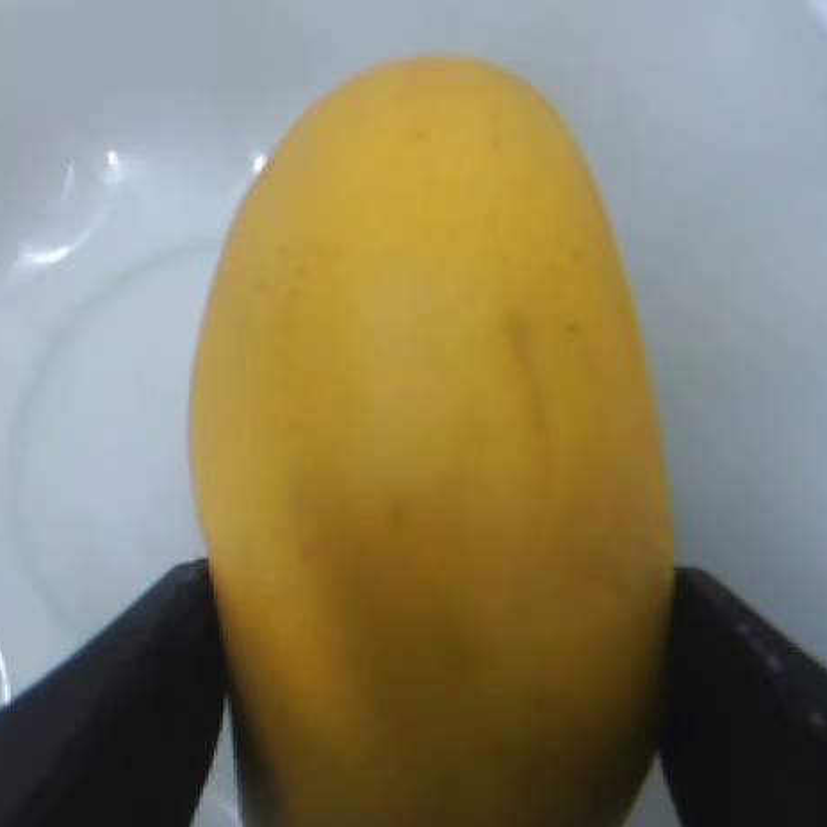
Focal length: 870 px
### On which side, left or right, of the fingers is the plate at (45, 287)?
left

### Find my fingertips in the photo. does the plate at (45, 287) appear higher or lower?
higher

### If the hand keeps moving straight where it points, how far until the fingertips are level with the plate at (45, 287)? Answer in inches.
2.7 inches

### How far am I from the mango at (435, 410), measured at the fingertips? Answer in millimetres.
47 millimetres

